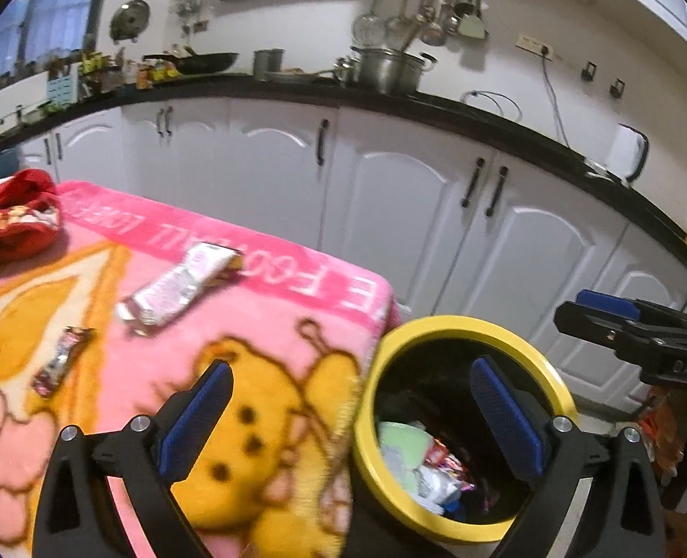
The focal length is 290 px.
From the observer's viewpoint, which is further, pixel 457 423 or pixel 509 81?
pixel 509 81

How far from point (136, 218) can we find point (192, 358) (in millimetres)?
283

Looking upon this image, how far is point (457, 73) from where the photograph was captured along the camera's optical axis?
87.4cm

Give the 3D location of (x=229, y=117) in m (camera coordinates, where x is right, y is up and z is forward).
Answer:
(-0.365, 0.516, 0.784)

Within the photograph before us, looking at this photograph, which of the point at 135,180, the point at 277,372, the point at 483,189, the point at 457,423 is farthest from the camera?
the point at 135,180

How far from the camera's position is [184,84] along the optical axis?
813 mm

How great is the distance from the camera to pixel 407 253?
0.779 metres

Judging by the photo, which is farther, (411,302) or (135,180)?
(135,180)

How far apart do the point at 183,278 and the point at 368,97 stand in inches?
23.27

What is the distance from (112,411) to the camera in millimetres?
143

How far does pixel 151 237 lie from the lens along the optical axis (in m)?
0.311

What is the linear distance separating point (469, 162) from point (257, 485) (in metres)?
0.680

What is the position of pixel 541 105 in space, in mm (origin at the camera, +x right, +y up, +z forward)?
(757, 676, 784)

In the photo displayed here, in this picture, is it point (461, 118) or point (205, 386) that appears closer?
point (205, 386)

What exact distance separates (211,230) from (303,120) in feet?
1.683

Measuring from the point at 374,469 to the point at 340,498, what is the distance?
1.49 inches

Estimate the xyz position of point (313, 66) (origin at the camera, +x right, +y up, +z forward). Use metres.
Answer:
(-0.139, 0.953, 1.056)

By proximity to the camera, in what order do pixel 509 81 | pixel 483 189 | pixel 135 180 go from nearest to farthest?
pixel 483 189 → pixel 509 81 → pixel 135 180

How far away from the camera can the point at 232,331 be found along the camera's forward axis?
22.7cm

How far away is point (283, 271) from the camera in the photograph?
0.301 meters

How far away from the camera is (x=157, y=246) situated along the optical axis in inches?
11.72

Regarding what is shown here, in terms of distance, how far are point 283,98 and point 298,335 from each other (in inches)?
28.15

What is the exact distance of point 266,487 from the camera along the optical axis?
13.4 centimetres
